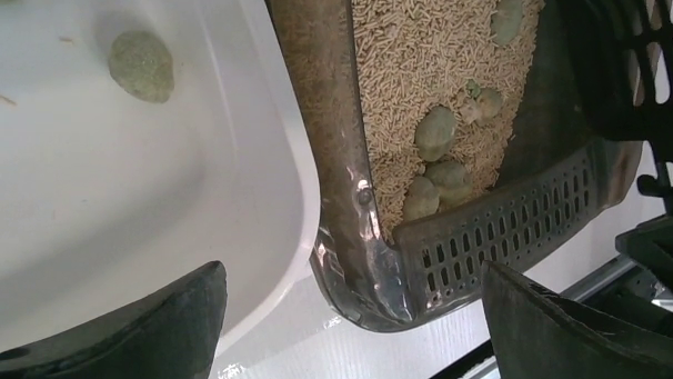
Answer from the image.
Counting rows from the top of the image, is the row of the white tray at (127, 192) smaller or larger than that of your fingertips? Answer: smaller
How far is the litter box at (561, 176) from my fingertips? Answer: roughly 204 millimetres
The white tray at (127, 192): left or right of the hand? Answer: left
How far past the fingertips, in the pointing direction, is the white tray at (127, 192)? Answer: roughly 68 millimetres
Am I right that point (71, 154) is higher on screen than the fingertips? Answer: yes
